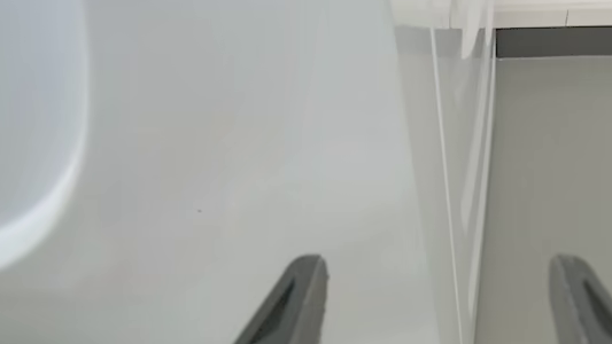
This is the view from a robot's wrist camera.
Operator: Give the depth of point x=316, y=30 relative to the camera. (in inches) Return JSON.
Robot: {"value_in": 6.4}
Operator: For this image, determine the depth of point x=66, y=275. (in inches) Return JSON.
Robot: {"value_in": 11.7}
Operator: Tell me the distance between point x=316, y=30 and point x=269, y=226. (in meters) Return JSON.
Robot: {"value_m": 0.089}
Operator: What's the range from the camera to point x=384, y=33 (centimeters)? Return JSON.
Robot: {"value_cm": 15.9}
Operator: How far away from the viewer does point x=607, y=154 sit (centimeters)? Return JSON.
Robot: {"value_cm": 61.0}
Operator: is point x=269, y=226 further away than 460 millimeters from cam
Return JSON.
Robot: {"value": false}
